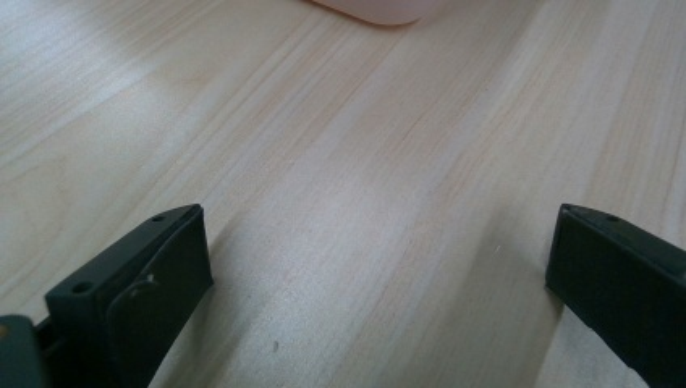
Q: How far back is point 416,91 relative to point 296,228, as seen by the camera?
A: 2.9 centimeters
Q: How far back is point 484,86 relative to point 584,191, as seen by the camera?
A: 2.2 centimeters
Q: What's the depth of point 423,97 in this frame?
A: 15.7 centimeters
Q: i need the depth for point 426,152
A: 14.4 centimeters
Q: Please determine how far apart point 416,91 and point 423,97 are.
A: 0.4 centimeters
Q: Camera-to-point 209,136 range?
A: 14.6 centimeters
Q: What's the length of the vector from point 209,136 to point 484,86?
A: 12.4 centimeters
